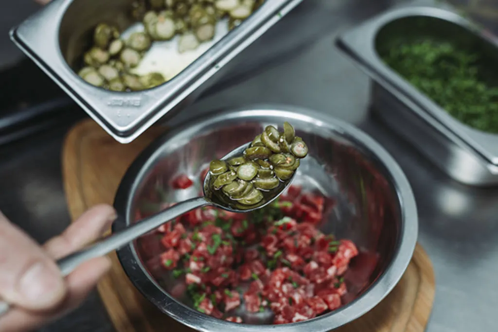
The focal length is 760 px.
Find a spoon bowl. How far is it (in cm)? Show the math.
Location: (231, 204)
Opposite edges: (202, 187), (285, 189)
Size in pixels = √((285 - 202)² + (189 - 187)²) = 83 px
Physical size ≈ 5.7 cm
Depth = focal length × physical size / size in pixels = 760 × 5.7 / 83 = 52.2 cm
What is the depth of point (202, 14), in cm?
66.0
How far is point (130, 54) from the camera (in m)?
0.655
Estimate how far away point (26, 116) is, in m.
0.689
